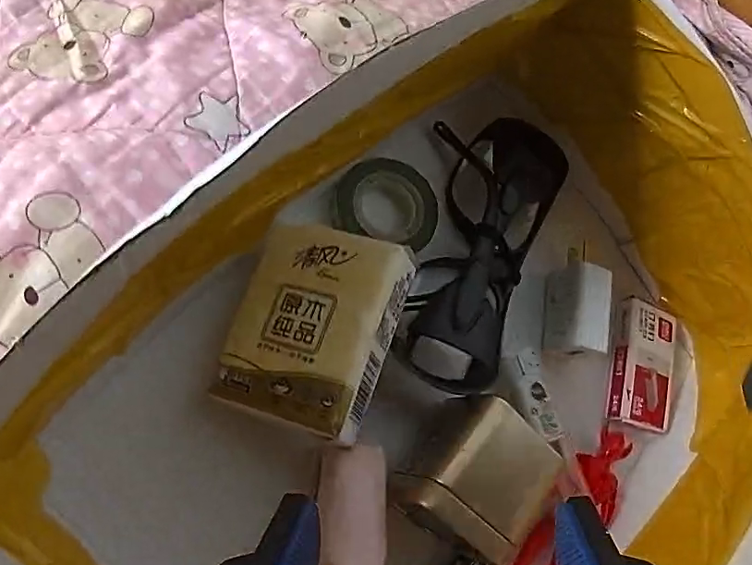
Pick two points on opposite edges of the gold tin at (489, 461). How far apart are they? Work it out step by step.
Physical span: about 5.4 cm
Endpoints: (440, 534), (521, 415)
Span in the image = sqrt((521 - 440)^2 + (534 - 415)^2) = 144 px
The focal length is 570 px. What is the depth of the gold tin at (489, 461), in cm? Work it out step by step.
Depth = focal length * physical span / span in the image = 570 * 5.4 / 144 = 21.4 cm
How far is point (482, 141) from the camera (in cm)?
27.2
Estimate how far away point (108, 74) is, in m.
0.194
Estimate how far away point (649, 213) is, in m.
0.286
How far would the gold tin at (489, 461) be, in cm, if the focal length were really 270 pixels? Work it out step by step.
Depth = focal length * physical span / span in the image = 270 * 5.4 / 144 = 10.1 cm
